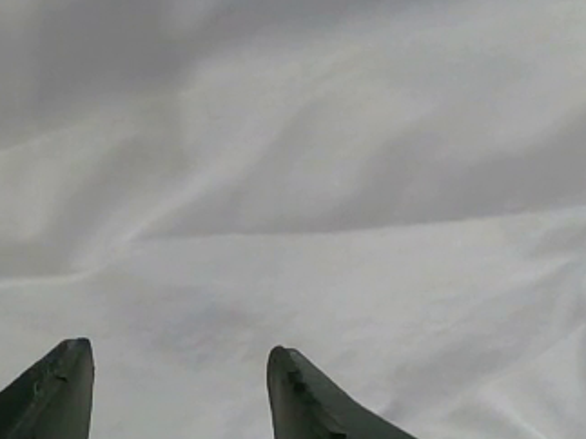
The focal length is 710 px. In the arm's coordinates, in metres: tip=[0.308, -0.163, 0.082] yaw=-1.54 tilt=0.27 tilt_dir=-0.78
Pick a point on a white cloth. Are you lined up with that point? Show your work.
White cloth: pixel (390, 102)
Where the gripper would land: (138, 195)
Offset right in the picture ≈ 0.070 m
Offset up in the picture ≈ 0.024 m
Picture right, in the arm's axes = (cos(yaw), sin(yaw)) = (cos(-1.54), sin(-1.54)) = (0.031, -1.000)
Picture up, in the arm's axes = (-sin(yaw), cos(yaw)) = (1.000, 0.031)
Move = offset right × picture right + offset up × picture up = 0.070 × (0.031, -1.000) + 0.024 × (1.000, 0.031) = (0.026, -0.069) m
Target = tip + move = (0.308, -0.163) + (0.026, -0.069) = (0.334, -0.232) m
Distance to move = √(0.026² + (-0.069)²) = 0.074 m
Lined up (within 0.02 m)? 0.074 ≥ 0.02, so no
